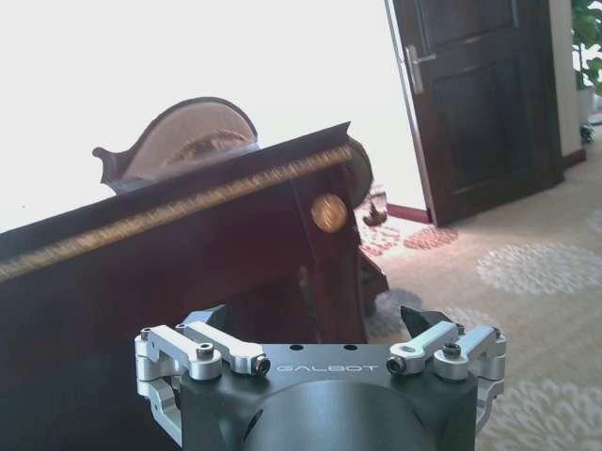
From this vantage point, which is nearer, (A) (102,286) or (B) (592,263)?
(A) (102,286)

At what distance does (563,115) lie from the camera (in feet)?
7.50

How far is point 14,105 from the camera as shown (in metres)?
1.95

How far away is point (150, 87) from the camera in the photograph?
7.002 feet

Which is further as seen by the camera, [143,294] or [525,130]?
[525,130]

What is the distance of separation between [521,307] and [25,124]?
2446 mm

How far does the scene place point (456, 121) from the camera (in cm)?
196.0

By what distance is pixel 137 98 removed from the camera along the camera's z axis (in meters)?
2.15

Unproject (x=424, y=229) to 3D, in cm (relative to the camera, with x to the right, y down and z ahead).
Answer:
(74.2, 1.3, 212.3)

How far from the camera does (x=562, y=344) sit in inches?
42.22

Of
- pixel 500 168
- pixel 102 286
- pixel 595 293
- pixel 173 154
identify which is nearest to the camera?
pixel 102 286

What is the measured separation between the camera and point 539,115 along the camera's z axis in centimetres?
204.1

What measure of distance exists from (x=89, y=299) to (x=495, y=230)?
6.344ft

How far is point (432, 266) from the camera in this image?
171.7 centimetres

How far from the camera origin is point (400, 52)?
183.9cm

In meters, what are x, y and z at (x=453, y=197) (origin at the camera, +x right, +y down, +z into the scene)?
(0.885, -0.167, 2.060)

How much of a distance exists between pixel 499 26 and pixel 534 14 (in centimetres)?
21.2

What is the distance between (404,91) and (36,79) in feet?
6.21

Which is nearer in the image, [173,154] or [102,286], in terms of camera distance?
[102,286]

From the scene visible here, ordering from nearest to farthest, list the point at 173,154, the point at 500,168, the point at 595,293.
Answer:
1. the point at 595,293
2. the point at 173,154
3. the point at 500,168

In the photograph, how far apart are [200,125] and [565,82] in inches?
86.84

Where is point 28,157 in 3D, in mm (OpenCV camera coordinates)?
(-1407, -369, 1912)

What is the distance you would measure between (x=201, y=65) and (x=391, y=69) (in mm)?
1079
